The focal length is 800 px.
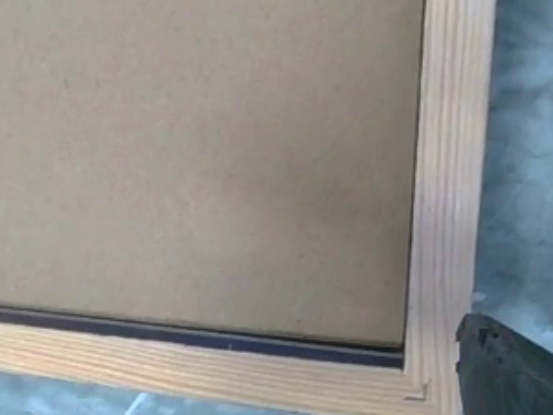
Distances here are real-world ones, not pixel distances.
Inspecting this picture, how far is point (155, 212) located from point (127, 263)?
0.02m

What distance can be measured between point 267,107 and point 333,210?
30 mm

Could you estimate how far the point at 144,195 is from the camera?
0.21 meters

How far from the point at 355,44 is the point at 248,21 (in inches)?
1.06

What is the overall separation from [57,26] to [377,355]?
0.390ft

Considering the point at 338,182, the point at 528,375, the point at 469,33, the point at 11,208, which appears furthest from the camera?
the point at 11,208

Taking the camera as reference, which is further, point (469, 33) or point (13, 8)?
point (13, 8)

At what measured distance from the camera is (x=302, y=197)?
202 mm

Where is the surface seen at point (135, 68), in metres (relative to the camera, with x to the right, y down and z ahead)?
(-0.037, -0.036, 0.205)

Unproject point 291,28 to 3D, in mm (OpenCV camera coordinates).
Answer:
(3, -43, 194)

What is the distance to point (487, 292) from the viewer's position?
0.677ft

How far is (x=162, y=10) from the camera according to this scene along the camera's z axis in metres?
0.20

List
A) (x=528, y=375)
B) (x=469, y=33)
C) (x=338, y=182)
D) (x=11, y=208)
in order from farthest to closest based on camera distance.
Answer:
(x=11, y=208)
(x=338, y=182)
(x=469, y=33)
(x=528, y=375)

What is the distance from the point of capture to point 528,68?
0.19 metres

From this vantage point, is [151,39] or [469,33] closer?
[469,33]

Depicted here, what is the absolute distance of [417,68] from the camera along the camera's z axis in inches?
7.43

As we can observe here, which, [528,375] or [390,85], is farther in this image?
[390,85]

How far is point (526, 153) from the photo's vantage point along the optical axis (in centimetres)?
19.7

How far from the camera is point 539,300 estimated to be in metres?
0.20

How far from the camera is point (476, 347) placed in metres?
0.14

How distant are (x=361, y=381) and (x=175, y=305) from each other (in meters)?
0.06

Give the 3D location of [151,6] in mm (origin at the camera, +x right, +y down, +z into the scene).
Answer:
(-32, -50, 201)
